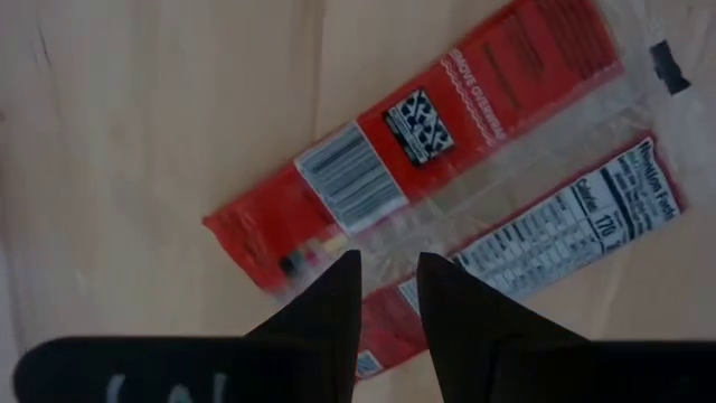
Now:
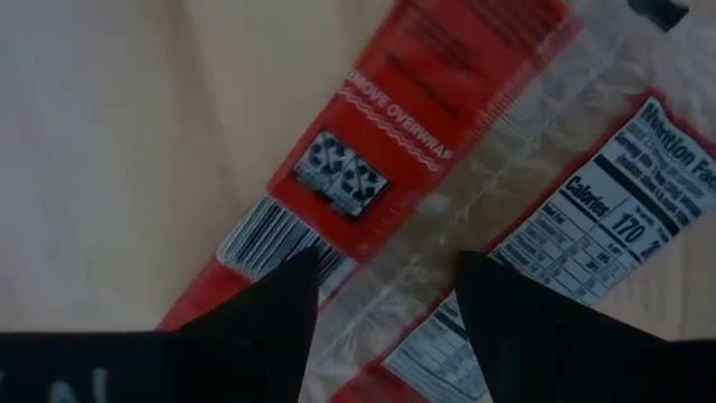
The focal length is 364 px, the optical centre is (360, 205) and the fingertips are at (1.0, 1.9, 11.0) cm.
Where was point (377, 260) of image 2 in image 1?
[424, 203]
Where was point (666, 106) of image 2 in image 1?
[655, 146]
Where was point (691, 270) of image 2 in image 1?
[630, 271]
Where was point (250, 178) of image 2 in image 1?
[331, 109]
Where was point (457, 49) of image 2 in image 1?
[534, 60]
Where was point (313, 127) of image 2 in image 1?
[412, 83]
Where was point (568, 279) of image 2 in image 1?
[554, 254]
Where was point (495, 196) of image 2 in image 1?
[525, 177]
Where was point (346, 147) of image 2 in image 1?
[432, 107]
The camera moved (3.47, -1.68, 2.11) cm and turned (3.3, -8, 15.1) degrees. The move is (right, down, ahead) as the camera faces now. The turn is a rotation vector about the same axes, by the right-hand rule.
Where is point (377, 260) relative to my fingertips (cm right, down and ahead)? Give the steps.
Match in image 1: (424, 203)
Lens distortion: small
With the camera's turn undone = (424, 203) rotated by (-3.3, 8, -15.1) degrees = (477, 200)
Shift in x = 477 - 377 = 100 px
Pixels from centre = 477 - 360 = 117 px
Depth = (focal length * move right - pixels from centre * move ahead) / shift = (364 * 3.47 - 117 * 2.11) / 100 = (1263.08 - 246.87) / 100 = 1016.21 / 100 = 10.2 cm
Right of the camera = (x - centre x) * depth / focal length = (377 - 360) * 10.2 / 364 = 0.5 cm
Down from the camera = (y - centre y) * depth / focal length = (260 - 205) * 10.2 / 364 = 1.5 cm
Offset = (right, down, depth) - fingertips = (0.5, 1.5, 10.2) - (1.0, 1.9, 11.0) = (-0.5, -0.4, -0.8) cm
Would the fingertips close on that exact spot? yes
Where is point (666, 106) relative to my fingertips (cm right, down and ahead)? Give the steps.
Match in image 1: (655, 146)
Lens distortion: small
With the camera's turn undone = (655, 146) rotated by (-3.3, 8, -15.1) degrees = (717, 70)
Shift in x = 717 - 666 = 51 px
Pixels from centre = 717 - 360 = 357 px
Depth = (focal length * move right - pixels from centre * move ahead) / shift = (364 * 3.47 - 357 * 2.11) / 51 = (1263.08 - 753.27) / 51 = 509.81 / 51 = 10.0 cm
Right of the camera = (x - centre x) * depth / focal length = (666 - 360) * 10.0 / 364 = 8.4 cm
Down from the camera = (y - centre y) * depth / focal length = (106 - 205) * 10.0 / 364 = -2.7 cm
Offset = (right, down, depth) - fingertips = (8.4, -2.7, 10.0) - (1.0, 1.9, 11.0) = (7.4, -4.6, -1.0) cm
Would the fingertips close on that exact spot? no
